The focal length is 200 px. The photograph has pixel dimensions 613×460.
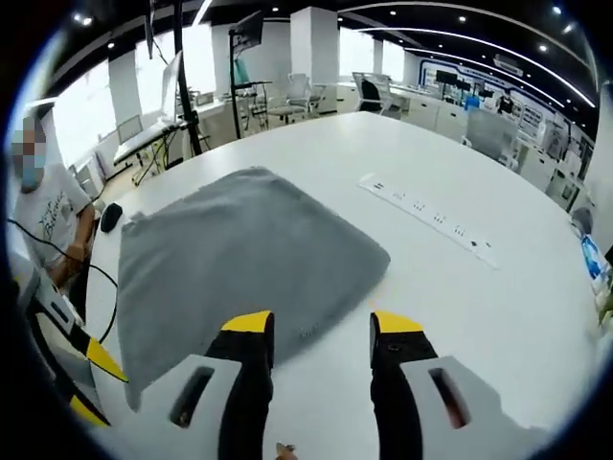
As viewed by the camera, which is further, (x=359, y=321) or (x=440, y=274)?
(x=440, y=274)

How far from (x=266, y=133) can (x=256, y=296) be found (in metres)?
0.586

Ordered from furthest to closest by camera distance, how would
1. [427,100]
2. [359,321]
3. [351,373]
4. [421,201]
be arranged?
1. [427,100]
2. [421,201]
3. [359,321]
4. [351,373]

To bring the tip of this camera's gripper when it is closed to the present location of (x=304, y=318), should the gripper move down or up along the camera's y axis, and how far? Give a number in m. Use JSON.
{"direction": "down", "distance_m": 0.037}

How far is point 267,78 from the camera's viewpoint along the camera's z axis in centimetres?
348.3

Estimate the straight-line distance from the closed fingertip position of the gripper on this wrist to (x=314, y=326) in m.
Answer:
0.069

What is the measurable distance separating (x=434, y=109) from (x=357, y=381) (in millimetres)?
2715

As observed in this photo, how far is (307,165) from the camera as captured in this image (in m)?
0.430

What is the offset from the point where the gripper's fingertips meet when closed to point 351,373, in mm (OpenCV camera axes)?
(19, 76, 16)

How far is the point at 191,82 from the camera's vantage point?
2.701 metres

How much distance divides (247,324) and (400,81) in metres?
7.164

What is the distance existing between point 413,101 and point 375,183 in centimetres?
256.6

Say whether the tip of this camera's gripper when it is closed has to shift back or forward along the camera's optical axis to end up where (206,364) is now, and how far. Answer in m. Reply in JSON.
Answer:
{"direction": "back", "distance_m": 0.076}

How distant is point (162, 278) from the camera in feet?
0.696

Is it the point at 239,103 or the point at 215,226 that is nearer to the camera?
the point at 215,226

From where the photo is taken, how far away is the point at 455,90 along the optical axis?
11.642 feet

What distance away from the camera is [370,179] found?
1.248 ft

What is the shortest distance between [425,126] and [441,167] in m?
2.229

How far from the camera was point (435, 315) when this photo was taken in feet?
0.584

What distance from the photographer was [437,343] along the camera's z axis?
0.154 m

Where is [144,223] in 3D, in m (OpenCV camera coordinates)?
(-0.348, -0.003, 0.298)

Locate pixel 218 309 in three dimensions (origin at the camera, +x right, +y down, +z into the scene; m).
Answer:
(-0.107, 0.091, 0.189)

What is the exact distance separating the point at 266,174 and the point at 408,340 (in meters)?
0.381

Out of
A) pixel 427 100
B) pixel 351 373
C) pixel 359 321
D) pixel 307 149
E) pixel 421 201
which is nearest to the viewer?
pixel 351 373

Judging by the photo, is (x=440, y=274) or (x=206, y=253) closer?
(x=440, y=274)

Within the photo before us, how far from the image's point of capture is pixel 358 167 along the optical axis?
0.420 metres

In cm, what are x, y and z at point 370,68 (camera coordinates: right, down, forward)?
(147.5, -439.0, 431.3)
